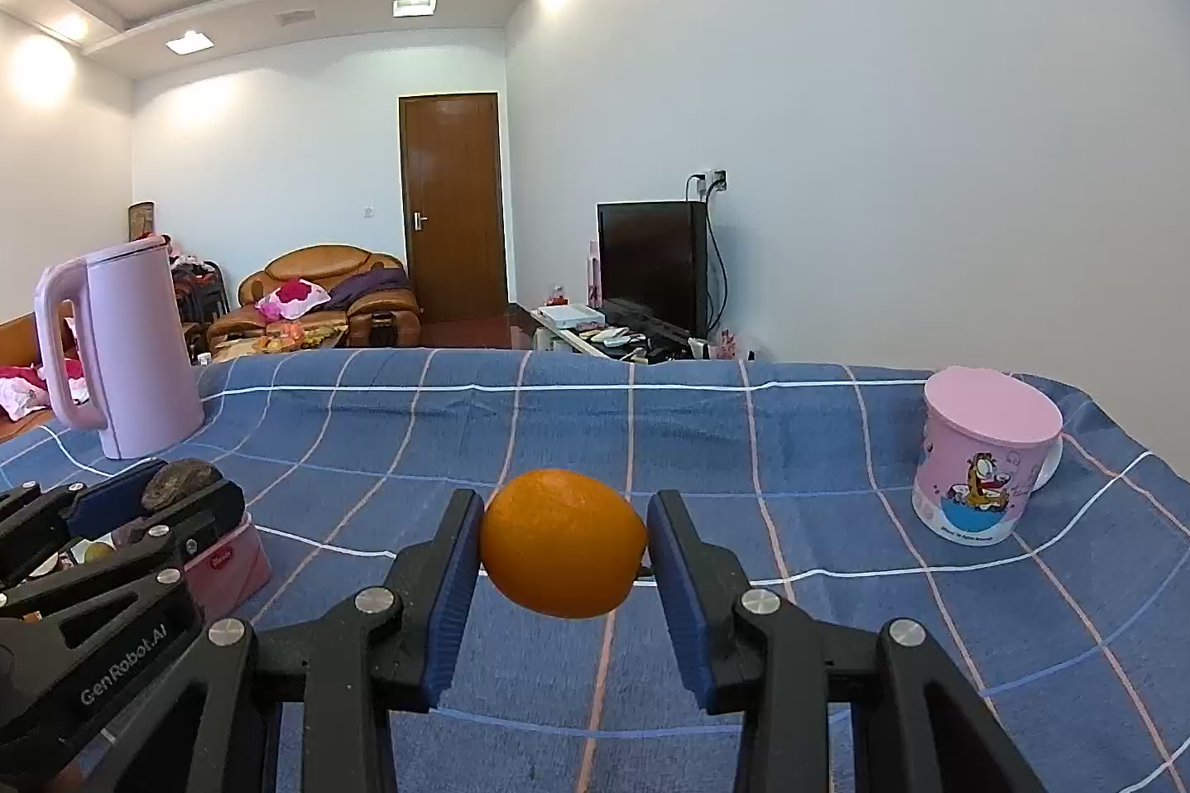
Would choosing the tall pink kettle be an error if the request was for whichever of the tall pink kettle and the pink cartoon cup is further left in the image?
no
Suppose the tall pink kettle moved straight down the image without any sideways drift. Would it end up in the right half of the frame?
no
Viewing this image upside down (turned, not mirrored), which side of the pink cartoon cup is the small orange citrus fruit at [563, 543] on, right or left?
right
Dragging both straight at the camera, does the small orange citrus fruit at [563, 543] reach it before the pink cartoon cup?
yes
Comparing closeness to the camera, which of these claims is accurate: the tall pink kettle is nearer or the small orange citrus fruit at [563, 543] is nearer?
the small orange citrus fruit is nearer
